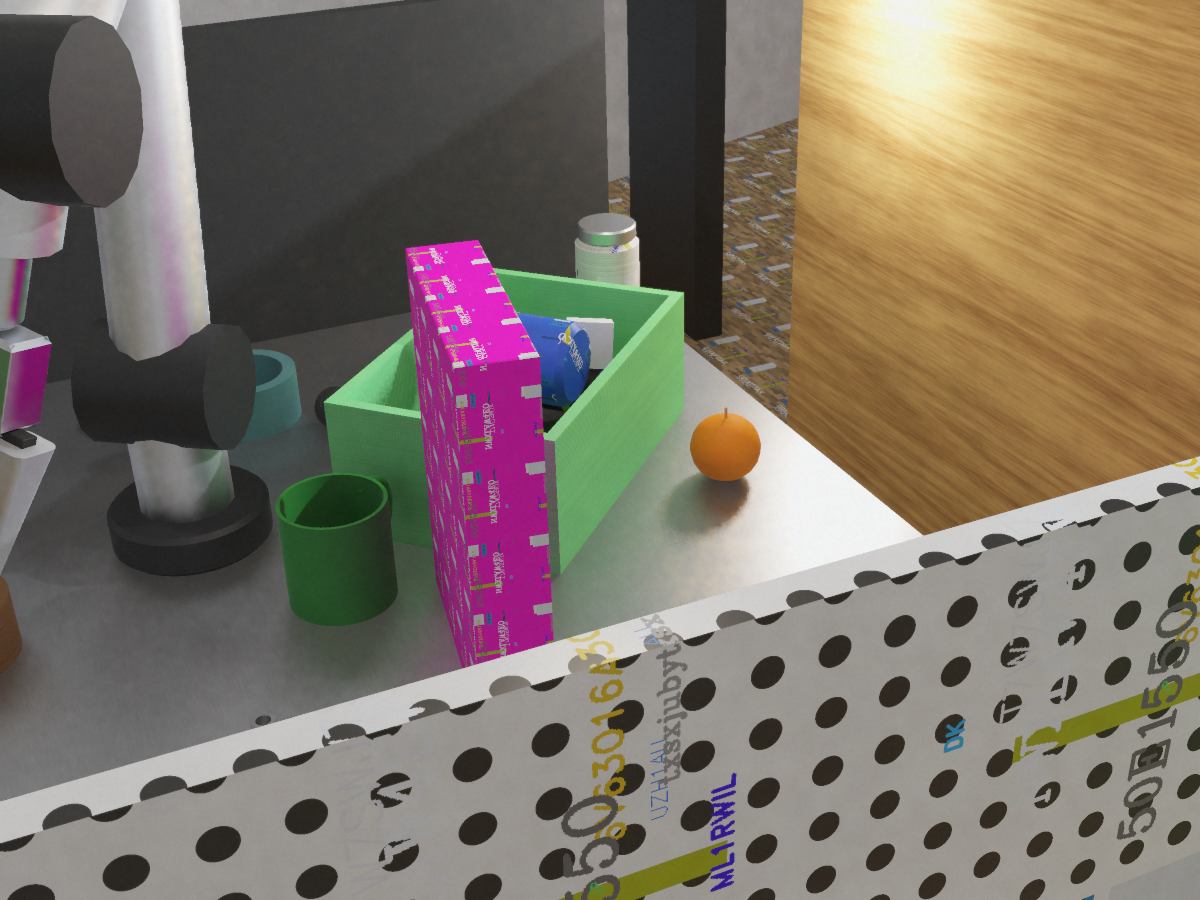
What's the camera's distance to the mug at x=338, y=557?
=> The range from the camera to the mug at x=338, y=557 is 1.107 m.
between the surface at x=454, y=46 and the surface at x=732, y=838 which is further from camera
=> Comparing the surface at x=454, y=46 with the surface at x=732, y=838, the object at greater depth is the surface at x=454, y=46.
distance the surface at x=515, y=745 and the mug at x=338, y=557
=> As the crow flies, the surface at x=515, y=745 to the mug at x=338, y=557 is 0.593 m.
Of the two, the surface at x=271, y=556 and the box at x=481, y=453, which one is farther back?
=> Depth comparison of the surface at x=271, y=556 and the box at x=481, y=453: the farther is the surface at x=271, y=556.
